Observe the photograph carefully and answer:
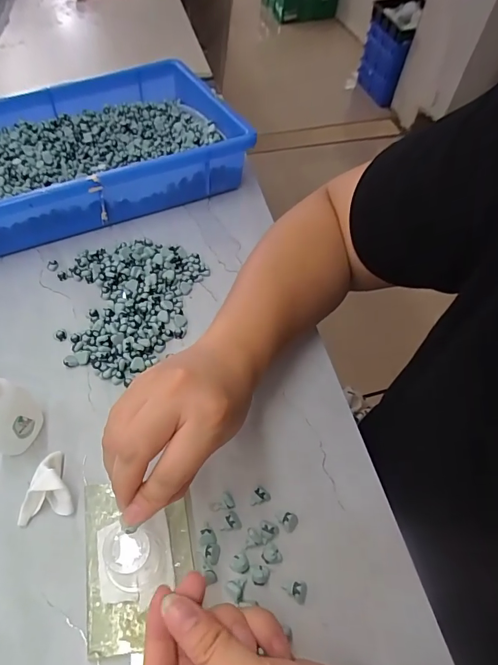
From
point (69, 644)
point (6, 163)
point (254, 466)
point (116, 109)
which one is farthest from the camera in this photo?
point (116, 109)

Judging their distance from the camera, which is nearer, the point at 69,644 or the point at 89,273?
the point at 69,644

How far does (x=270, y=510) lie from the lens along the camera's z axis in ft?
0.88

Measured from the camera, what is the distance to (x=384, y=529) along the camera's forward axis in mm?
266

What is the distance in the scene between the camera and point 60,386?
0.32m

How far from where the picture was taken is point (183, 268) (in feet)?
1.39

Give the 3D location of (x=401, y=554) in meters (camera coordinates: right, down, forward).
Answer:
(0.094, 0.144, 0.254)

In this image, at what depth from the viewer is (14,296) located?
0.38 m

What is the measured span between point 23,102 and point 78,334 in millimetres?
372

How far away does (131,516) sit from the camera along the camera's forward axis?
7.90 inches

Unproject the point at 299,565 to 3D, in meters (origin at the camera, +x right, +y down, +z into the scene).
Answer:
(0.031, 0.153, 0.247)

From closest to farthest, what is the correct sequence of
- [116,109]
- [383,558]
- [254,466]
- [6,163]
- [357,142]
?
[383,558] → [254,466] → [6,163] → [116,109] → [357,142]

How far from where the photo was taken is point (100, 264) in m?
0.40

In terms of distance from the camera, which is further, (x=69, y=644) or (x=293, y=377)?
(x=293, y=377)

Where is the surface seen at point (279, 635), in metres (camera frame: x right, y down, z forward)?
(0.015, 0.148, 0.178)

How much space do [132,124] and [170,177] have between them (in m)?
0.18

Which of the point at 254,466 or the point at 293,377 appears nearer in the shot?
the point at 254,466

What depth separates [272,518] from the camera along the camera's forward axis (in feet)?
0.86

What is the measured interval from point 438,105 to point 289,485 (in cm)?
276.1

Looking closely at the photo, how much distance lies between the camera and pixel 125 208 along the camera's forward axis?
1.516ft

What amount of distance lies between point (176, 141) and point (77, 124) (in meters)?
0.14

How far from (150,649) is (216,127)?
1.764 feet

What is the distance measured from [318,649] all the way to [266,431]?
0.473ft
